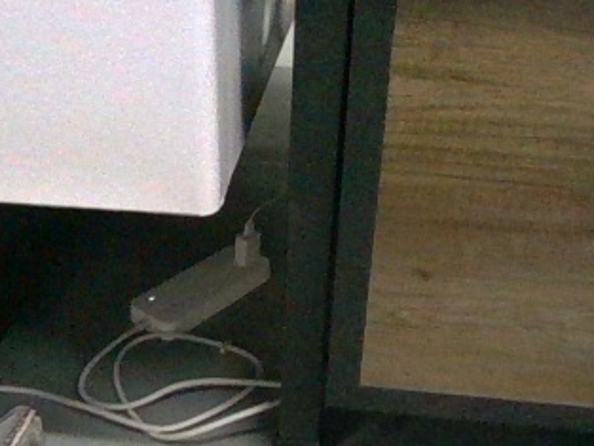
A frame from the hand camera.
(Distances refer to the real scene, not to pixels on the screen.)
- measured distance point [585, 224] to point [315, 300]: 23.7 cm.
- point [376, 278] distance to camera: 66.2 cm.
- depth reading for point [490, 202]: 61.8 cm.
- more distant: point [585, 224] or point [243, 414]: Point [243, 414].
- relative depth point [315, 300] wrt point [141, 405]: -16.9 cm.
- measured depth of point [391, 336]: 69.1 cm.
